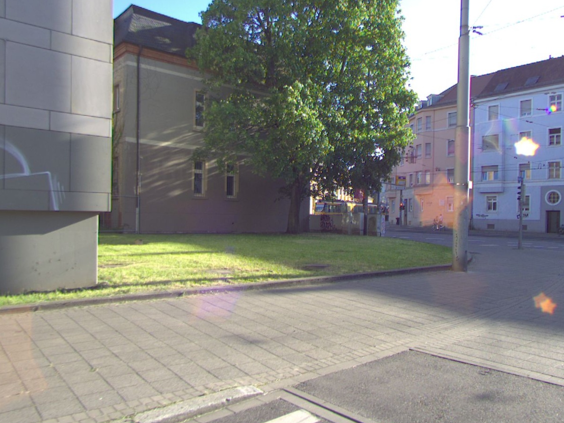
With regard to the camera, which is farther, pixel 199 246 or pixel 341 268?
pixel 199 246

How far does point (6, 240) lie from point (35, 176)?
1107 millimetres

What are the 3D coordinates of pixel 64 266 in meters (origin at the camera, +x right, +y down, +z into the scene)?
(-3.80, 0.93, 8.22)

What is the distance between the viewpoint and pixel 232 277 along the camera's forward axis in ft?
31.1

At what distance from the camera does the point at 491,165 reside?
173 ft

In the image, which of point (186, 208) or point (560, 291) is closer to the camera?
point (560, 291)

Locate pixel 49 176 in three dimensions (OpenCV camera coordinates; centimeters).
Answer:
(-390, -56, 792)

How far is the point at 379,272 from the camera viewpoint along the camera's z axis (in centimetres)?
1119

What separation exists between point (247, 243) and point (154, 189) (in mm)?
10390

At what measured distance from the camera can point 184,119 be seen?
90.0ft

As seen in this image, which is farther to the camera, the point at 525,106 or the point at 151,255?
the point at 525,106

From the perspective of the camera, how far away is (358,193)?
26.5m

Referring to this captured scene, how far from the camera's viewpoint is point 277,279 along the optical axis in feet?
30.9

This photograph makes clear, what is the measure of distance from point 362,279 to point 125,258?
6.23 m

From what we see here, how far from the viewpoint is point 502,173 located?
169ft

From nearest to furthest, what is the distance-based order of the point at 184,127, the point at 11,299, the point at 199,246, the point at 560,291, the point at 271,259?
the point at 11,299 → the point at 560,291 → the point at 271,259 → the point at 199,246 → the point at 184,127

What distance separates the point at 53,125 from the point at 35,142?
40 centimetres

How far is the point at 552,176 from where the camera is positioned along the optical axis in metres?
48.1

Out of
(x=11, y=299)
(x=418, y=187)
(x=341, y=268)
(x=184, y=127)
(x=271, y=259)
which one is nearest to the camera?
(x=11, y=299)

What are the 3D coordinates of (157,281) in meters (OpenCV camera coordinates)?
(-2.35, 1.27, 8.83)

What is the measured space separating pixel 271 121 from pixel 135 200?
8.56 m

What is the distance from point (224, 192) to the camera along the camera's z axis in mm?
29134

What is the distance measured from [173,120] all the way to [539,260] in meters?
19.9
